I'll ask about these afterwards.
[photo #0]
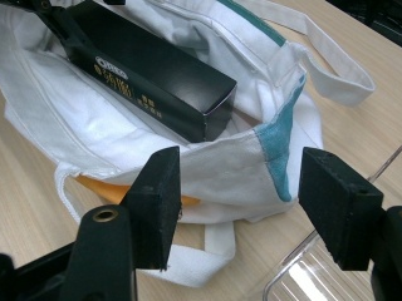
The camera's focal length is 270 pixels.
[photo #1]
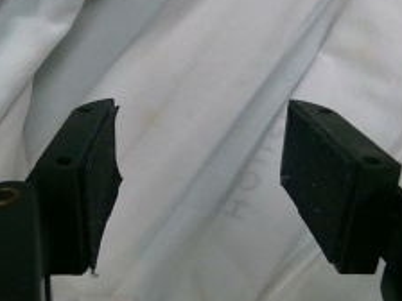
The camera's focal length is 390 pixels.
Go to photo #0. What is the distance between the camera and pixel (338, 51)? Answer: 0.326 meters
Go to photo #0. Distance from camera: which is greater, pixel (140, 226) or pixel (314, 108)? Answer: Pixel (314, 108)
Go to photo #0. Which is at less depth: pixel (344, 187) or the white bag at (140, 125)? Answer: Pixel (344, 187)
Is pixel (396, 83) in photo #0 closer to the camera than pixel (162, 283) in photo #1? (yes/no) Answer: No
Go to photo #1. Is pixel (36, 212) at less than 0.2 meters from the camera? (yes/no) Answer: Yes
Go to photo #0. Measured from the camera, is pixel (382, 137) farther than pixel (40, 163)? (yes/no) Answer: Yes
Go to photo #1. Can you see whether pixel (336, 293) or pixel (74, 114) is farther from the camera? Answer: Pixel (336, 293)
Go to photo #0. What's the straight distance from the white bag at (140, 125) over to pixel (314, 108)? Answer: 0.157 meters
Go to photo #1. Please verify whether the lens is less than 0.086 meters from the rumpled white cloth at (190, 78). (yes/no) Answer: No
